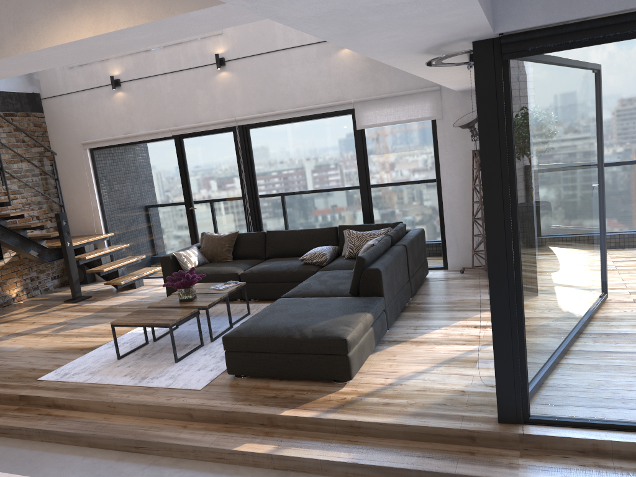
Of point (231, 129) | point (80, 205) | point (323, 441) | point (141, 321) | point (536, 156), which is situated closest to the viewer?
point (536, 156)

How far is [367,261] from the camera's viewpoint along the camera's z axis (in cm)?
471

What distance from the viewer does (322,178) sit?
7.07m

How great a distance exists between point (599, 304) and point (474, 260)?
147 inches

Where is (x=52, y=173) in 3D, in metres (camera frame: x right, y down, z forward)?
(-3.53, -0.97, 7.32)

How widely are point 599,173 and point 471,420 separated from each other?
4.95 feet

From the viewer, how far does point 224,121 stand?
23.8ft

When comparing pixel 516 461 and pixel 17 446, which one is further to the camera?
pixel 17 446

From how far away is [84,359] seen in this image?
5.01 metres

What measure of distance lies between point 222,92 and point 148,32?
194 inches

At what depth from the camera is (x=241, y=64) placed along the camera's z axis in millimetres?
7054

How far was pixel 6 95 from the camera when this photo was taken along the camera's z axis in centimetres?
782

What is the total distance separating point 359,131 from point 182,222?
2.96 meters

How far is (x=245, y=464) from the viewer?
333cm

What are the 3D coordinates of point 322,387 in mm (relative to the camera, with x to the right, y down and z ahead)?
(28, 975, 3827)

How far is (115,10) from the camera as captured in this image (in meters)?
2.33

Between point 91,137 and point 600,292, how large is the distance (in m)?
7.44

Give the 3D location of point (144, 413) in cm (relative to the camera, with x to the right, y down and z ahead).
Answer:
(-124, 119, 392)

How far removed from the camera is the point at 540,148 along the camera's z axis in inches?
108

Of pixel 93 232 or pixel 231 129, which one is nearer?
pixel 231 129

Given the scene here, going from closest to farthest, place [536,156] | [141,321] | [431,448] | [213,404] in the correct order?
[536,156]
[431,448]
[213,404]
[141,321]

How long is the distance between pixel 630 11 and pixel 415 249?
3597mm

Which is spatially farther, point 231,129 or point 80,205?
point 80,205
